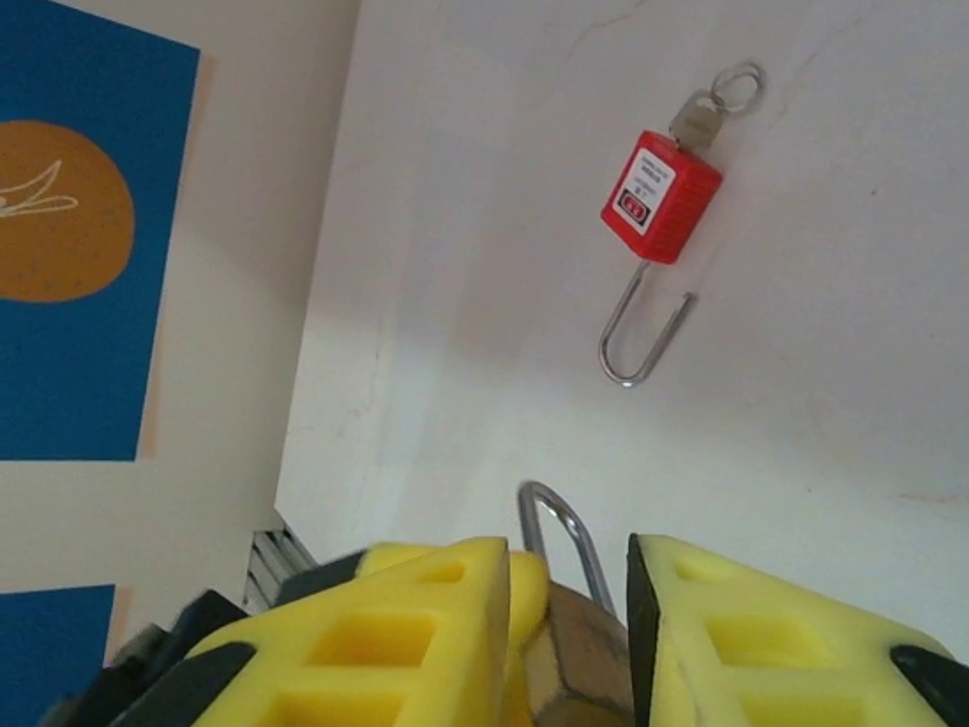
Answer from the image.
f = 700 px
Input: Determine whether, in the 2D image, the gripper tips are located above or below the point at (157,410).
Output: In the 2D image, the gripper tips are below the point at (157,410).
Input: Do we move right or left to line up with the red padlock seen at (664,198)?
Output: I'm going with right.
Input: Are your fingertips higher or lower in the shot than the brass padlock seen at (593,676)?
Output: The fingertips are higher in the shot.
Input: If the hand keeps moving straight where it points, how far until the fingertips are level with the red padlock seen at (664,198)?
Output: 212 millimeters along the approach axis.
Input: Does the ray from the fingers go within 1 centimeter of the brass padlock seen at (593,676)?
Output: no
